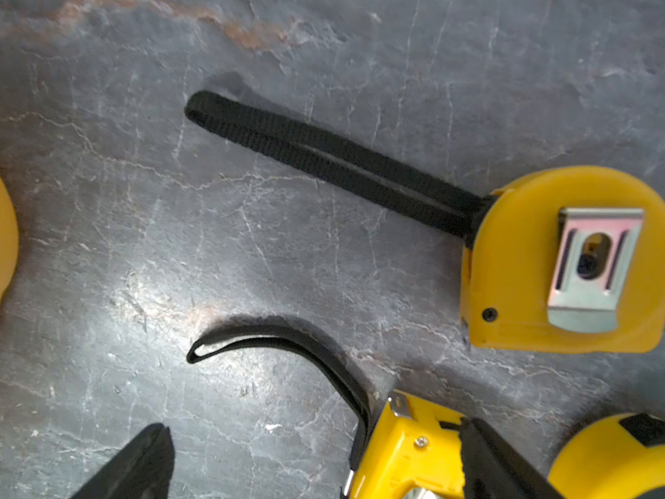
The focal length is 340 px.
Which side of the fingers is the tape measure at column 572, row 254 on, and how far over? 7.4 cm right
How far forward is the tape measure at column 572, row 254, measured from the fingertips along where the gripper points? 2.7 cm
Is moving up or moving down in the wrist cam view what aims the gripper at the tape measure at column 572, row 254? up
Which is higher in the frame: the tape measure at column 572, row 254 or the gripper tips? the tape measure at column 572, row 254
